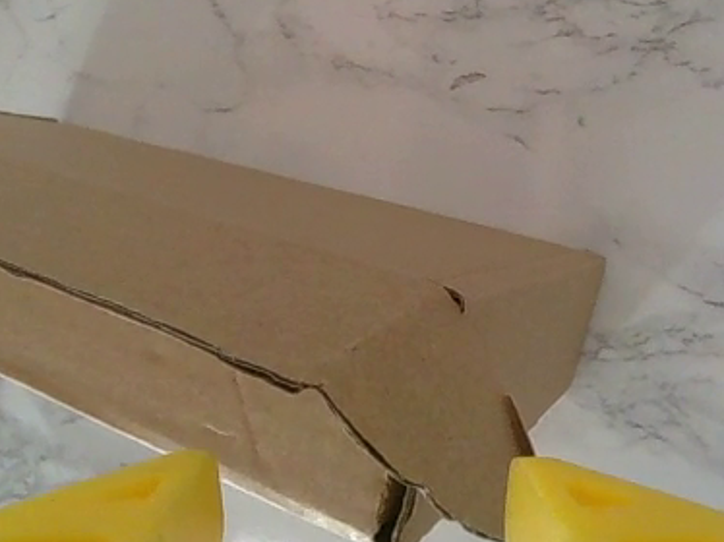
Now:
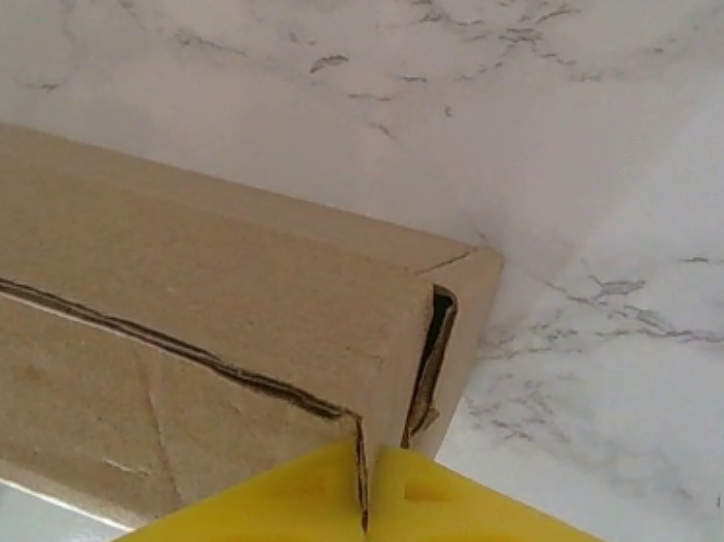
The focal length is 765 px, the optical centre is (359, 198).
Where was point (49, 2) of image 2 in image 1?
[224, 37]
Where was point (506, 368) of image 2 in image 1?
[640, 370]
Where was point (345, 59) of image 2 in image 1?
[483, 75]
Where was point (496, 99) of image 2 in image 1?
[629, 108]
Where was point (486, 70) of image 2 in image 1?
[619, 81]
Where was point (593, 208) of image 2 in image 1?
out of view
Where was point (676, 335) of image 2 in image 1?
out of view
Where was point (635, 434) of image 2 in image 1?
out of view
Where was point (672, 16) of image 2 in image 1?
out of view
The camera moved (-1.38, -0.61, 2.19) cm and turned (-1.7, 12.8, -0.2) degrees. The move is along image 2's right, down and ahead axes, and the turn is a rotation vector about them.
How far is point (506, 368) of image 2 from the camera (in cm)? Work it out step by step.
Match in image 1: (640, 370)
Lens distortion: small
With the camera's turn undone = (640, 370) rotated by (1.7, -12.8, 0.2) degrees = (456, 338)
Disparity in x = 456 - 506 = -50 px
Pixels from centre = 456 - 359 = 97 px
Depth = (focal length * move right - pixels from centre * move ahead) / disparity = (765 * (-1.38) - 97 * 2.19) / (-50) = (-1055.7 - 212.43) / (-50) = -1268.13 / (-50) = 25.4 cm
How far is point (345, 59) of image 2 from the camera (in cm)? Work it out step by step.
Match in image 1: (483, 75)
Lens distortion: small
With the camera's turn undone = (483, 75) rotated by (1.7, -12.8, 0.2) degrees = (312, 53)
Disparity in x = 312 - 345 = -33 px
Pixels from centre = 312 - 359 = -47 px
Depth = (focal length * move right - pixels from centre * move ahead) / disparity = (765 * (-1.38) - (-47) * 2.19) / (-33) = (-1055.7 - (-102.93)) / (-33) = -952.77 / (-33) = 28.9 cm
